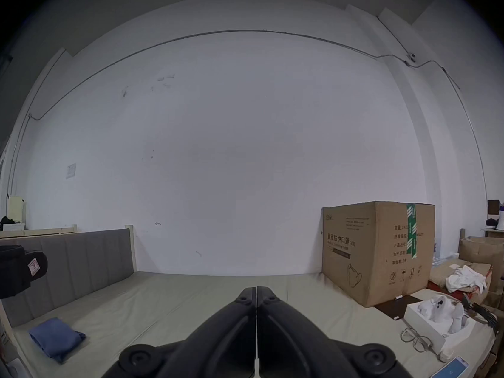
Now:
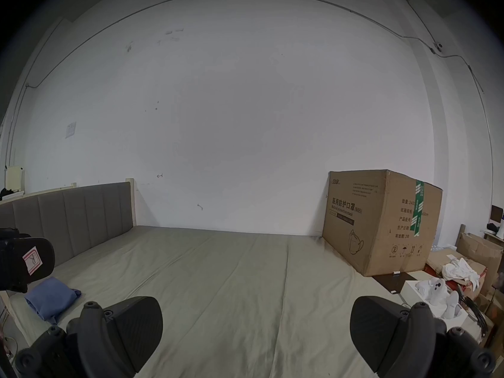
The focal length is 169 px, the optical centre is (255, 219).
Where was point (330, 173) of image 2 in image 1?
[323, 209]
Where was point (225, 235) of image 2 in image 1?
[225, 280]
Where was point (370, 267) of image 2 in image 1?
[371, 298]
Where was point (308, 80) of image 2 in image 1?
[293, 120]
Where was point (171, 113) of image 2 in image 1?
[166, 161]
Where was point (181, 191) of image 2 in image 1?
[180, 238]
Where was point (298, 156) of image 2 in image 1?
[290, 196]
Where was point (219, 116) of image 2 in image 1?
[212, 164]
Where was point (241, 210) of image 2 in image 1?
[239, 255]
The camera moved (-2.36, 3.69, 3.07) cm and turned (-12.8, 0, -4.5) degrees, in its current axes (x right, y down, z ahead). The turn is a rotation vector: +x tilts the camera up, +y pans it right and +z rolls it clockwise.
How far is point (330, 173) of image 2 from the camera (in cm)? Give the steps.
In image 1: (323, 209)
Lens distortion: too large to triangulate
Depth ≈ 113.5 cm
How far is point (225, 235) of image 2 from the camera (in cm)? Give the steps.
In image 1: (225, 280)
Lens distortion: small
With the camera's turn undone = (225, 280) rotated by (12.8, 0, 4.5) degrees = (224, 238)
Disparity in y = 238 - 235 = 3 px, too small to triangulate
Depth ≈ 110.5 cm
